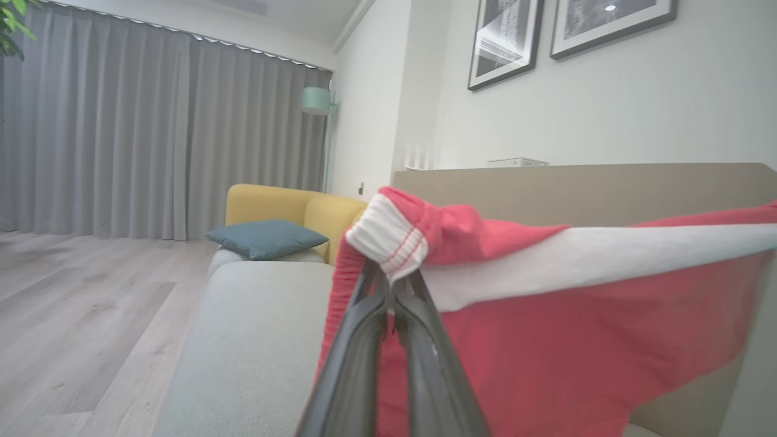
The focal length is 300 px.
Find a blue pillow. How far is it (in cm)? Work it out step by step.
Position in the image: (271, 238)
Opposite edges: (221, 244), (321, 235)
Size in pixels = sqrt((321 - 221)^2 + (244 - 235)^2) = 100 px
Actual size: about 51.3 cm
Distance from the camera = focal length * actual size / size in pixels = 300 * 51.3 / 100 = 153.9 cm
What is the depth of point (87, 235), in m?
2.704
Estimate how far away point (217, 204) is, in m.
3.176
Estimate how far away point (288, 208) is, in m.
2.594
